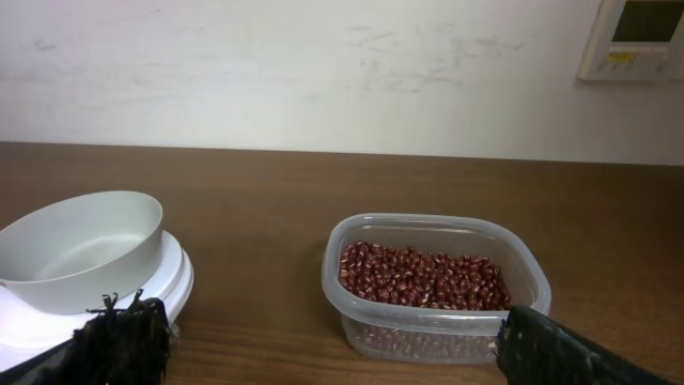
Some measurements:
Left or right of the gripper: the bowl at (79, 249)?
Looks like left.

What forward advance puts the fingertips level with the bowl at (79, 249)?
That'd be 7.5 inches.

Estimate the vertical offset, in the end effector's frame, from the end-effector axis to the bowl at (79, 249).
Shift 4.3 inches down.

